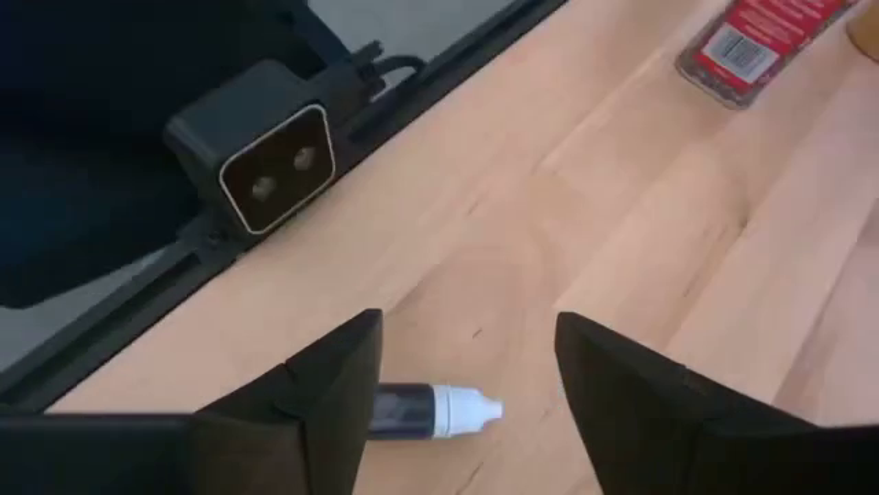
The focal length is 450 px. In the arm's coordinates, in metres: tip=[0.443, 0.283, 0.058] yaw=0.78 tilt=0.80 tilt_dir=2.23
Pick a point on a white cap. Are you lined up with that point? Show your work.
White cap: pixel (438, 410)
Where the gripper would land if lowered straight down: (443, 371)
Gap right in the image ≈ -0.003 m
Gap up in the image ≈ -0.016 m
Image right, in the arm's axes = (cos(yaw), sin(yaw)) = (cos(0.78), sin(0.78)) = (0.711, 0.703)
Image up, in the arm's axes = (-sin(yaw), cos(yaw)) = (-0.703, 0.711)
Move = gap right · image right + gap up · image up = -0.003 · (0.711, 0.703) + (-0.016) · (-0.703, 0.711) = (0.009, -0.013) m
New position = tip + move = (0.443, 0.283) + (0.009, -0.013) = (0.452, 0.270) m
Length of the move = √(0.009² + (-0.013)²) = 0.016 m
Lined up (within 0.02 m)? 0.016 < 0.02, so yes
